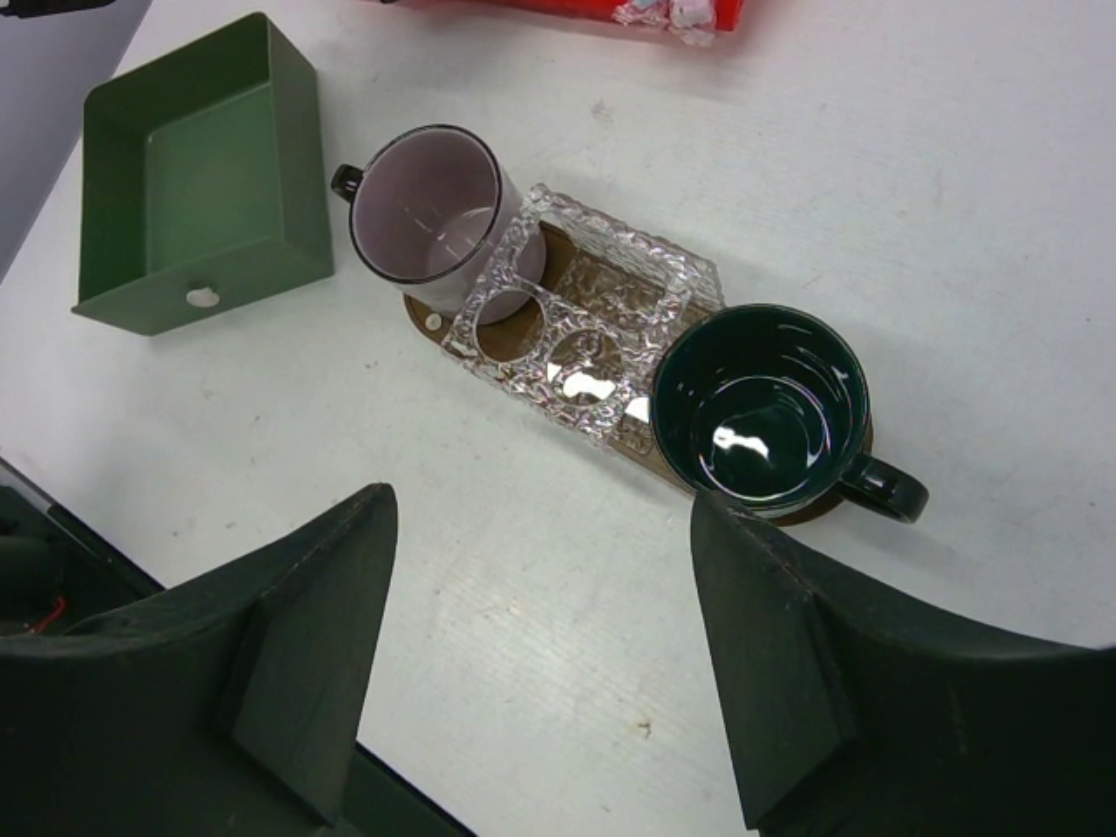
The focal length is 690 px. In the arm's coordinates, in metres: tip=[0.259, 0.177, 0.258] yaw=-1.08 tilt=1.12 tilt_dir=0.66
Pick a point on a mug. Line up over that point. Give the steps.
Mug: at (761, 408)
Where the gripper would land: (694, 546)
Error right in the picture ≈ 0.042 m
Error up in the picture ≈ 0.070 m
Picture right, in the arm's axes = (cos(yaw), sin(yaw)) = (cos(-1.08), sin(-1.08)) = (0.471, -0.882)
Picture up, in the arm's axes = (-sin(yaw), cos(yaw)) = (0.882, 0.471)
Move = error right × picture right + error up × picture up = 0.042 × (0.471, -0.882) + 0.070 × (0.882, 0.471) = (0.082, -0.004) m
Goal = tip + move = (0.259, 0.177) + (0.082, -0.004) = (0.341, 0.173) m
Distance to move = √(0.082² + (-0.004)²) = 0.082 m
Lined up before moving (within 0.02 m)? 0.082 ≥ 0.02, so no
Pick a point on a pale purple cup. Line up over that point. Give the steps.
Pale purple cup: at (436, 201)
Where the gripper would land: (694, 546)
Error right in the picture ≈ -0.137 m
Error up in the picture ≈ 0.204 m
Picture right, in the arm's axes = (cos(yaw), sin(yaw)) = (cos(-1.08), sin(-1.08)) = (0.471, -0.882)
Picture up, in the arm's axes = (-sin(yaw), cos(yaw)) = (0.882, 0.471)
Move = error right × picture right + error up × picture up = -0.137 × (0.471, -0.882) + 0.204 × (0.882, 0.471) = (0.115, 0.217) m
Goal = tip + move = (0.259, 0.177) + (0.115, 0.217) = (0.374, 0.394) m
Distance to move = √(0.115² + 0.217²) = 0.246 m
Lined up before moving (within 0.02 m)? 0.246 ≥ 0.02, so no
